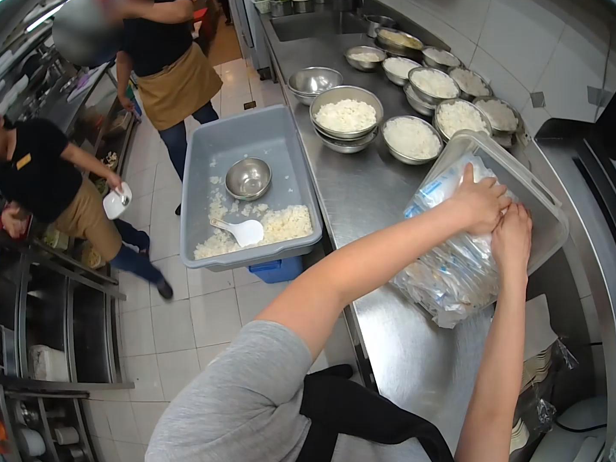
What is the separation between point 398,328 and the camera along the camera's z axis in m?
0.494

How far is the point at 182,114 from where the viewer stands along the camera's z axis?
122.6cm

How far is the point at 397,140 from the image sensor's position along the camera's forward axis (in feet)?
2.094

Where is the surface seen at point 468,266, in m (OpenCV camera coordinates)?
(0.251, 0.052, 0.356)

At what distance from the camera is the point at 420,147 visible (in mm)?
617

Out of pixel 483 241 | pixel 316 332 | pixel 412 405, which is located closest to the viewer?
pixel 316 332

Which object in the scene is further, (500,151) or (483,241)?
(483,241)

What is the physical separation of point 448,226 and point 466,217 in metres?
0.034

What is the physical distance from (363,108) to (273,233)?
0.429 meters

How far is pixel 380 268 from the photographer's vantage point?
0.302 metres

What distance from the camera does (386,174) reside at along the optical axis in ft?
2.169

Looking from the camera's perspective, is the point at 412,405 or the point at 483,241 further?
the point at 412,405

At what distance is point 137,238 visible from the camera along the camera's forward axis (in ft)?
4.757

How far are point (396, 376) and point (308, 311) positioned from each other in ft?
1.065

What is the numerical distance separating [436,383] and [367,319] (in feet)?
0.685

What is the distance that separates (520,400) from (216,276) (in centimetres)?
148.8

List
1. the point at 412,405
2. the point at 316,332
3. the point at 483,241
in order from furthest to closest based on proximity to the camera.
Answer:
the point at 412,405 → the point at 483,241 → the point at 316,332

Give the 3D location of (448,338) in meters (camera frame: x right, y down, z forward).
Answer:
(0.300, 0.226, 0.473)

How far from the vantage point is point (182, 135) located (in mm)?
1308

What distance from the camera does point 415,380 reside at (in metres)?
0.440

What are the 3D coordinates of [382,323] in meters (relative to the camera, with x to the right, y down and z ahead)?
(0.152, 0.187, 0.504)

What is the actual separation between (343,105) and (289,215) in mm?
365
